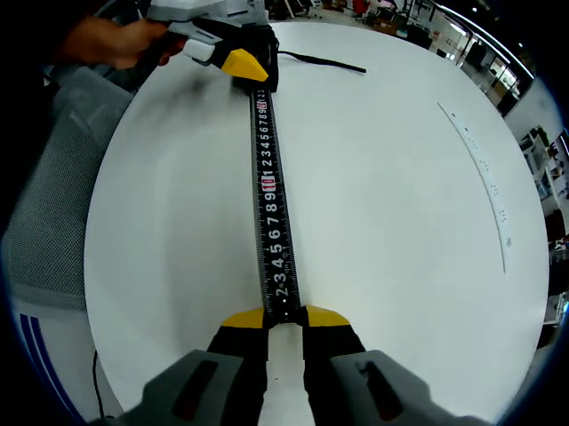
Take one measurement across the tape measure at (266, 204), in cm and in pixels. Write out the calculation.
True size ~ 2.1 cm
Opposite edges: (255, 206), (285, 202)
Apparent size = sqrt((285 - 255)**2 + (206 - 202)**2) = 30 px
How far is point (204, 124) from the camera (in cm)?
17.7
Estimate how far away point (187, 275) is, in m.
0.131
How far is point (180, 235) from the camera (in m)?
0.141
